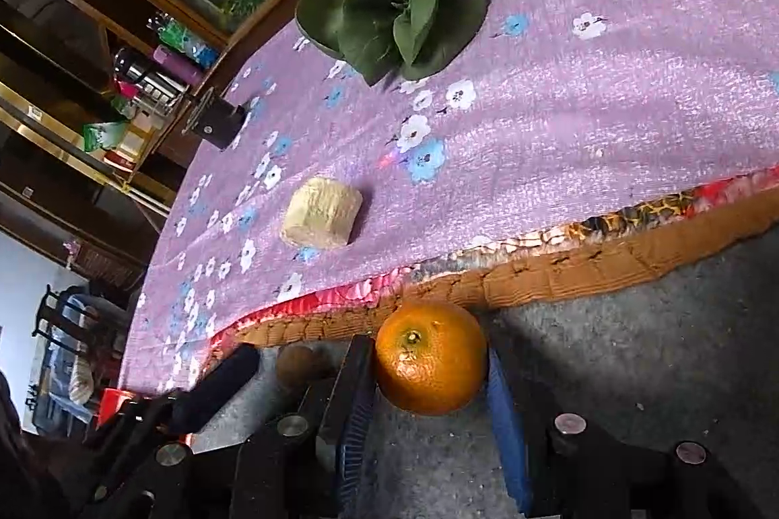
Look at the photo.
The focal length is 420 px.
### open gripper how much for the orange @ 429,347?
3.0 cm.

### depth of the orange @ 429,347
10.5 cm.

